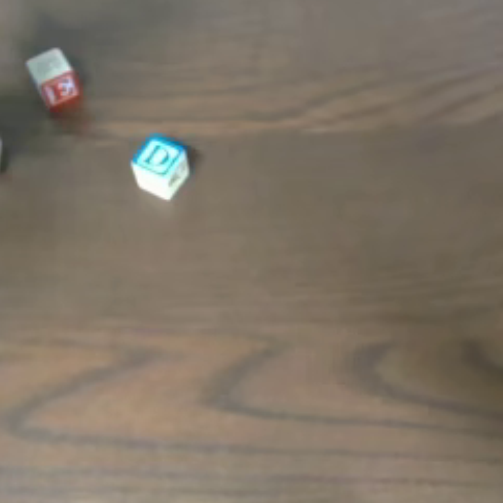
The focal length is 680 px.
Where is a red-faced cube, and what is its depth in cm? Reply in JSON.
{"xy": [55, 77], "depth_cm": 53.7}
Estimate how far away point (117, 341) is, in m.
0.467
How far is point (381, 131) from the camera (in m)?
0.523
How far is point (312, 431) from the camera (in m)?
0.430
